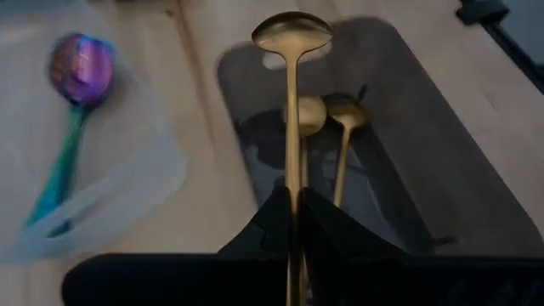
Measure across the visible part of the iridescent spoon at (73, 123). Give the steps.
Physical size ≈ 15.1 cm
Opposite edges: (62, 202), (86, 35)
Apparent size = √((86 − 62)² + (202 − 35)²) = 169 px
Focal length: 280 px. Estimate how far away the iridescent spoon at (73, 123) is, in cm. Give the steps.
Distance = focal length × physical size ÷ apparent size = 280 × 15.1 ÷ 169 = 25.0 cm
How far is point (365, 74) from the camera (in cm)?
25.0
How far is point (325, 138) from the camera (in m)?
0.26
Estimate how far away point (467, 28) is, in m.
0.32
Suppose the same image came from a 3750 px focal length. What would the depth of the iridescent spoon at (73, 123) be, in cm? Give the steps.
Distance = focal length × physical size ÷ apparent size = 3750 × 15.1 ÷ 169 = 335.1 cm
